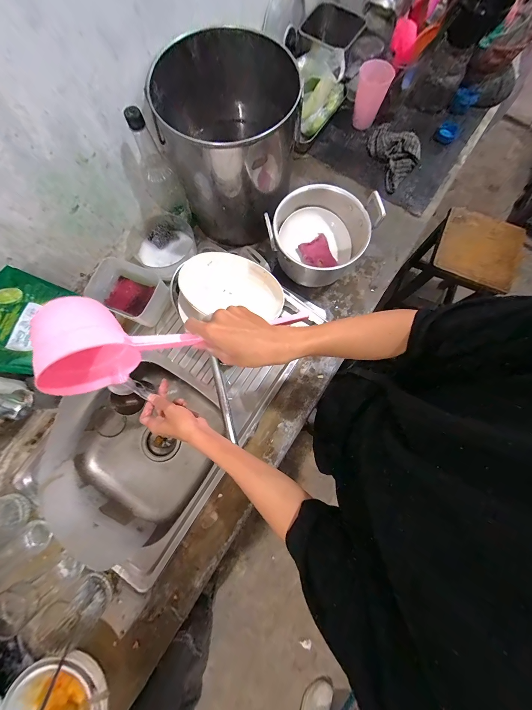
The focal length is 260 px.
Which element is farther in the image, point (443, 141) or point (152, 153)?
point (443, 141)

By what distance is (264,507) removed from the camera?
1.285 ft

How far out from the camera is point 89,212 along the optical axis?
1.714 feet

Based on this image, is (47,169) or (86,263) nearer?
(47,169)

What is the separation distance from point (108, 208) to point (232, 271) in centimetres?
29.3

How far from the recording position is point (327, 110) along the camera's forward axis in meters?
0.688

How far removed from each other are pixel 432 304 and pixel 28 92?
1.628 meters

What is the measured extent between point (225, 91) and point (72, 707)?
4.143 feet

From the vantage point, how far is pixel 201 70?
0.533m

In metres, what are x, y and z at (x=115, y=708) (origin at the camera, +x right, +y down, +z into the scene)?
(-0.292, 0.685, 0.499)

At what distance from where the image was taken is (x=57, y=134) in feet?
1.347

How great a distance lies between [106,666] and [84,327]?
26.72 inches

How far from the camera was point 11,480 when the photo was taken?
1.895ft

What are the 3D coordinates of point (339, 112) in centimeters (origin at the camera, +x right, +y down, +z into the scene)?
(21.6, -71.0, 75.6)

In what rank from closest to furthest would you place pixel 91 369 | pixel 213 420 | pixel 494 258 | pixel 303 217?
pixel 91 369 → pixel 303 217 → pixel 213 420 → pixel 494 258

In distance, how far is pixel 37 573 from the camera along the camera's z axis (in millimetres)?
511

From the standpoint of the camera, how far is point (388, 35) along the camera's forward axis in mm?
686

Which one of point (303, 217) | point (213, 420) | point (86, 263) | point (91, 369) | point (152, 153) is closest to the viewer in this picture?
point (91, 369)

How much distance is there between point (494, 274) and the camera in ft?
3.230

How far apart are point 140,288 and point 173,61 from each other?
46.4cm

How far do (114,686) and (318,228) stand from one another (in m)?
1.083

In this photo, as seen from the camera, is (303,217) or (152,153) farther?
(303,217)

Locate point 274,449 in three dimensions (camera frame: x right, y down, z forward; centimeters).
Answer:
(2.0, 22.0, 59.9)
